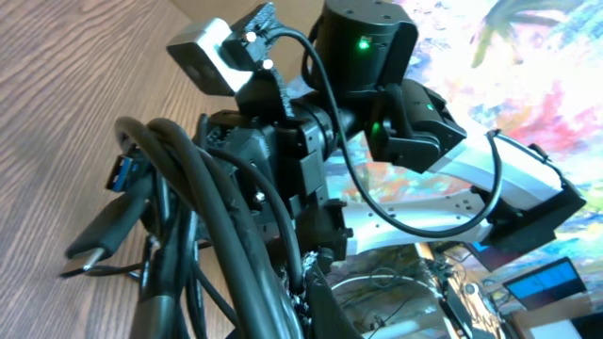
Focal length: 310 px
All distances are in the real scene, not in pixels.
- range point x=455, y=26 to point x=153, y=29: 0.738 m
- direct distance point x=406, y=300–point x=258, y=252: 1.599 m
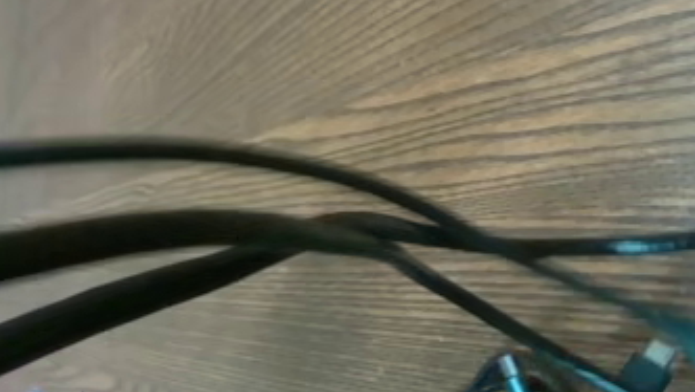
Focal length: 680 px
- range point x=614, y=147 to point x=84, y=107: 0.622 m
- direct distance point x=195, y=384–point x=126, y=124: 0.264 m
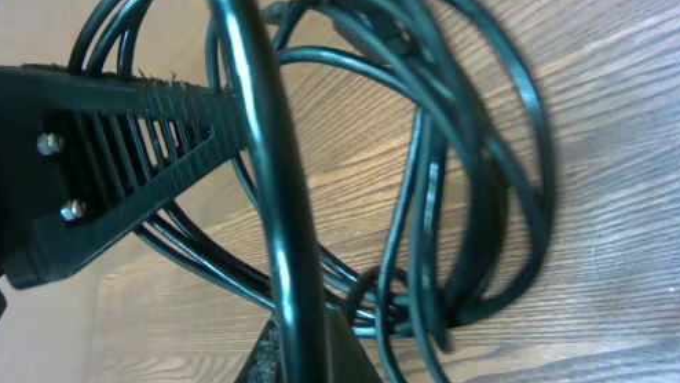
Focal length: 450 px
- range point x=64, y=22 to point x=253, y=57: 0.860 m
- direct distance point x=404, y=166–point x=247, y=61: 0.303 m
